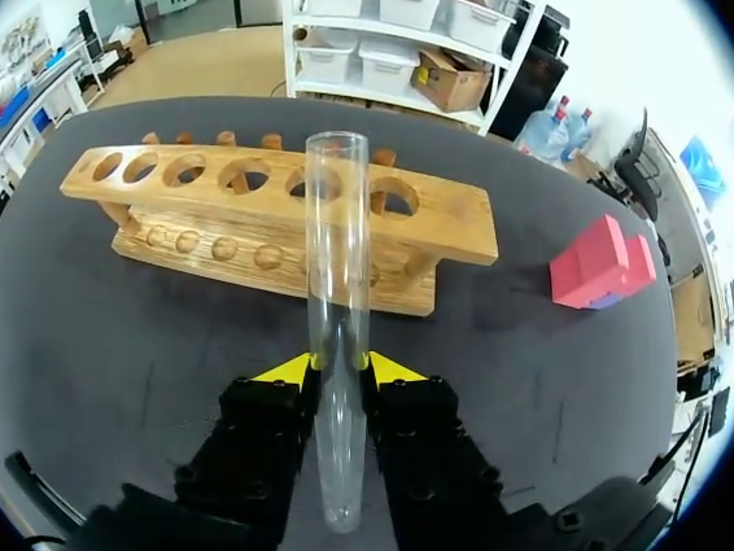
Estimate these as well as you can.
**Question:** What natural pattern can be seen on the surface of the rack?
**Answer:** Wood grain

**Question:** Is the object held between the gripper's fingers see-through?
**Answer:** Yes, it is transparent.

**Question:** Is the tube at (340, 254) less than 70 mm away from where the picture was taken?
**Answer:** Nope.

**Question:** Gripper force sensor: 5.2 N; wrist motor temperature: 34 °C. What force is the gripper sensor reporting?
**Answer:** The gripper force sensor reports 5.2 N.

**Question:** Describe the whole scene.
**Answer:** A gripper with black and yellow parts holds a clear test tube above a dark tabletop. A wooden rack with round holes stands on the table, with a pink object to its right. In the background are white shelves with plastic bins and a cardboard box, with large water bottles nearby.

